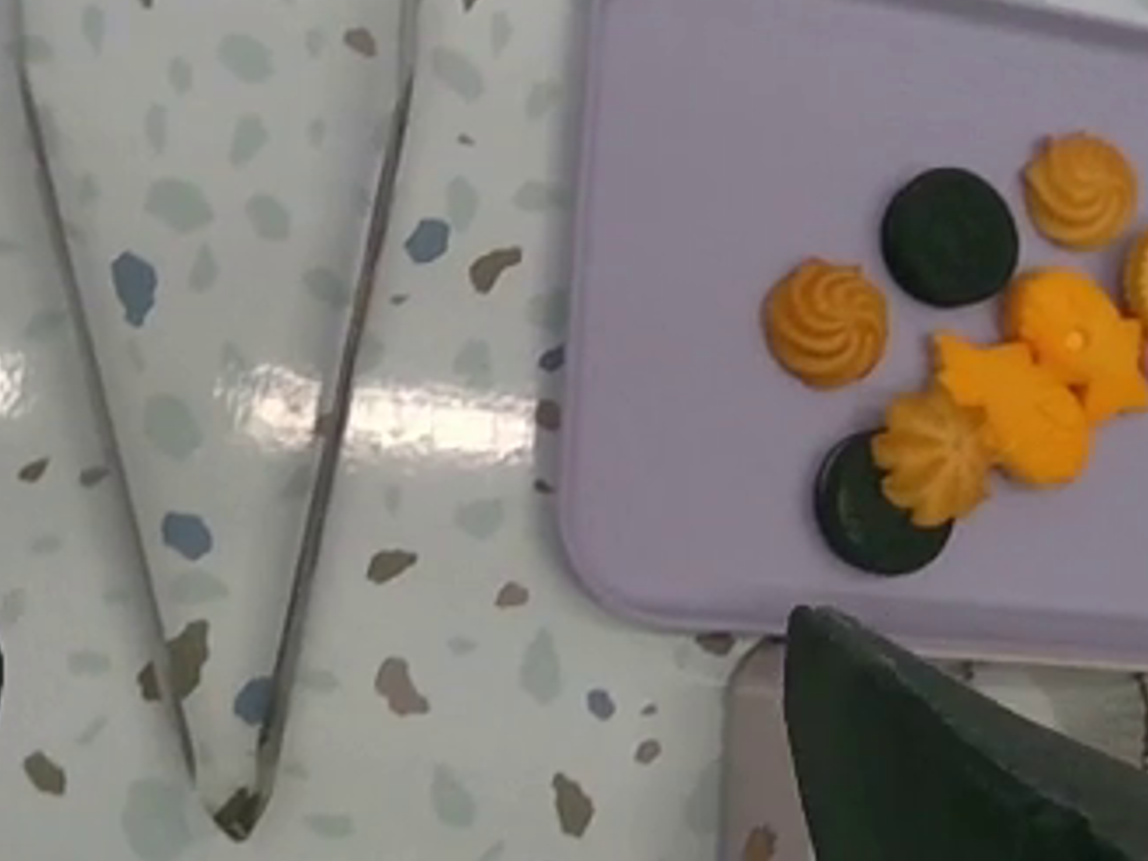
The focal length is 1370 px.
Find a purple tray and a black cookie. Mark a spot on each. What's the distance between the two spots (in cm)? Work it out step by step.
Purple tray: pixel (768, 92), depth ≈ 45.0 cm
Black cookie: pixel (946, 225), depth ≈ 44.4 cm
Offset across the image ≈ 7.2 cm
Depth offset = 45.0 - 44.4 = 0.6 cm
Distance = √(offset across the image² + depth offset²) = √(7.2² + 0.6²) = 7.2 cm
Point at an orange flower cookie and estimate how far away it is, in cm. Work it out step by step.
Position in the image: (824, 313)
Opposite edges: (764, 323), (887, 323)
Span in the image = 887 - 764 = 123 px
Physical span ≈ 3.9 cm
Depth = focal length · physical span / span in the image = 1370 · 3.9 / 123 = 43.4 cm
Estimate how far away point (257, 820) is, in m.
0.384
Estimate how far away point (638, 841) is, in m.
0.410
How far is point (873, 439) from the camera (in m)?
0.426
